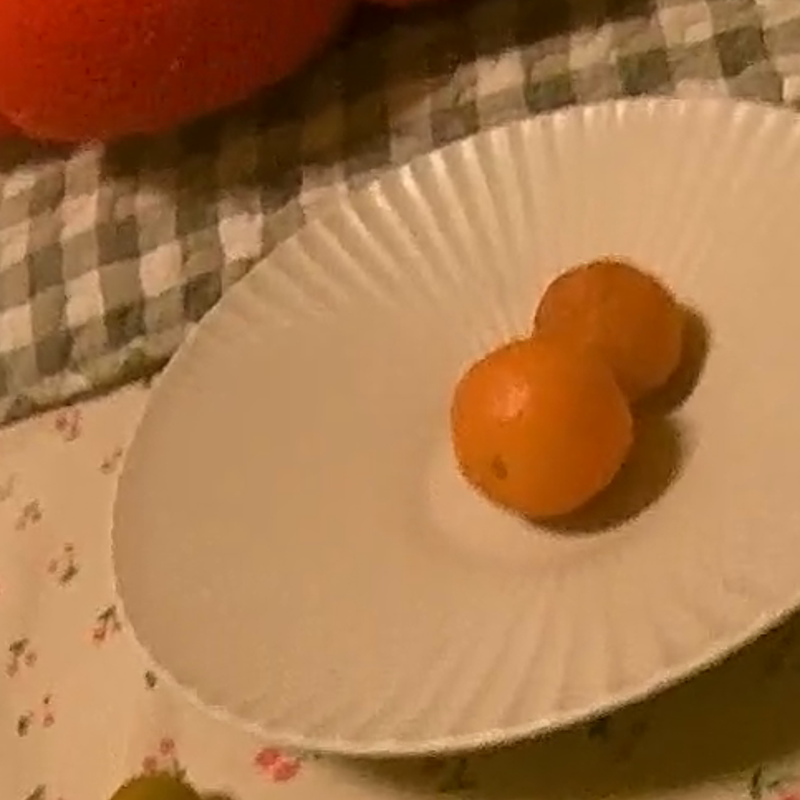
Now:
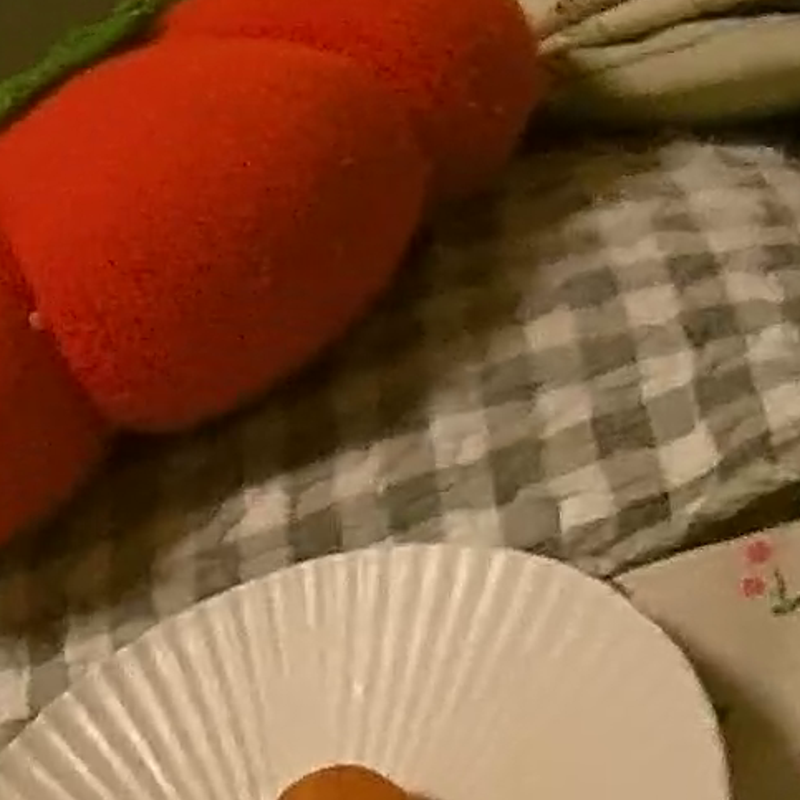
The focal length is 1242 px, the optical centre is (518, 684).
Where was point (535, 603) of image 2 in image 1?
[779, 143]
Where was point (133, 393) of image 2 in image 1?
out of view
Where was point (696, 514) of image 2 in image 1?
out of view
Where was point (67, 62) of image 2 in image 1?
out of view
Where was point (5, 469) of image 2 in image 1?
[260, 25]
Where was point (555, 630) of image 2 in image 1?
out of view
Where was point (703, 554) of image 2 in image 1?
out of view
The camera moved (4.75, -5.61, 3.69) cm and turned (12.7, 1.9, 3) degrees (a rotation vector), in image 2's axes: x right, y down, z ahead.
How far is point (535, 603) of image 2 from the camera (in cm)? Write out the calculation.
Same point in image 1: (779, 143)
Lens distortion: too large to triangulate
Depth: about 28.3 cm
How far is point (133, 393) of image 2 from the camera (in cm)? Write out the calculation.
Same point in image 1: out of view, so can't triangulate
Depth: about 33.0 cm
